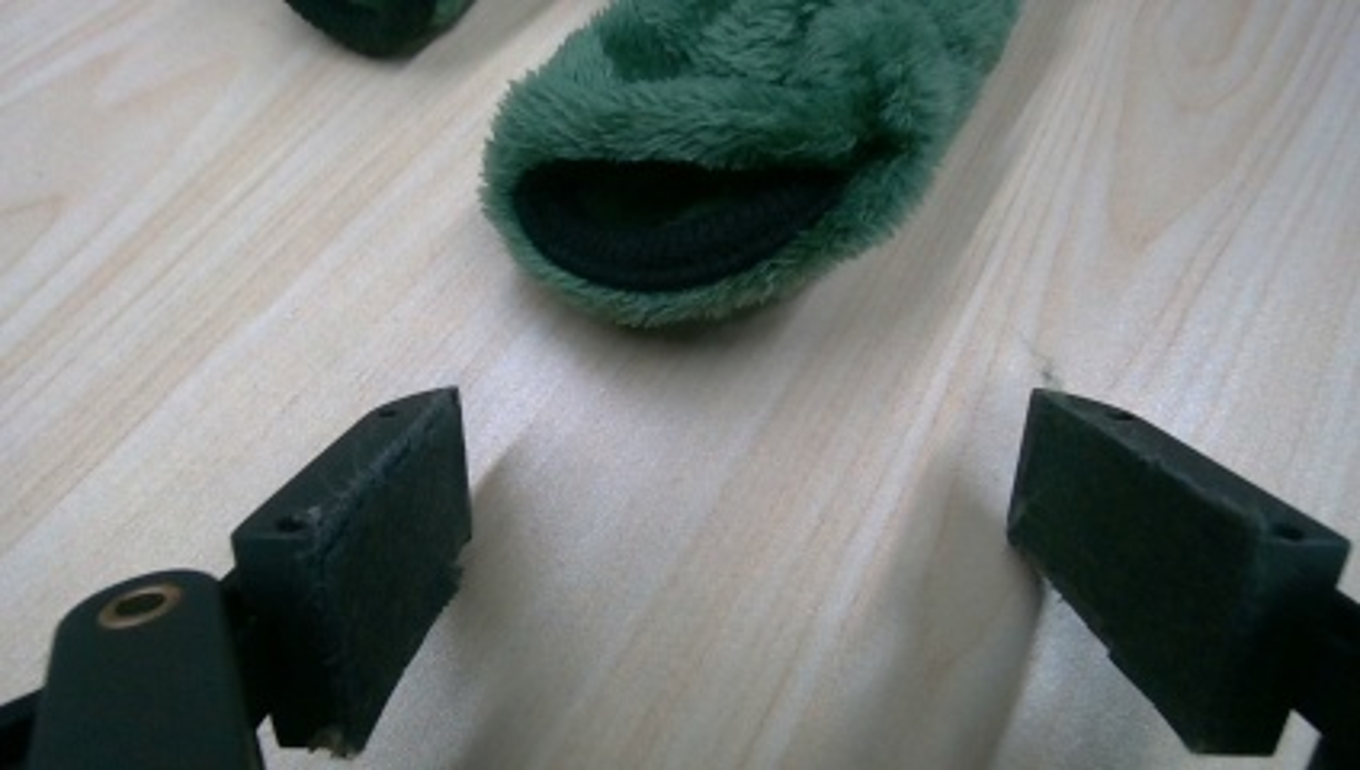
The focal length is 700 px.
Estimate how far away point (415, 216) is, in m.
0.126
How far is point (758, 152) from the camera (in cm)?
9.2
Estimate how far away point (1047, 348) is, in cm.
11.5
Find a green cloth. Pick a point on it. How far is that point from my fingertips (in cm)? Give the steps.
Where the fingertips would meet: pixel (739, 431), depth ≈ 11.4 cm
Green cloth: pixel (720, 139), depth ≈ 9.1 cm
Forward = object depth − fingertip depth = 9.1 − 11.4 = -2.3 cm
Right of the fingertips ≈ -0.4 cm
Down from the fingertips ≈ -4.0 cm
Distance = √(forward² + right² + down²) = √((-2.3)² + (-0.4)² + (-4.0)²) = 4.6 cm
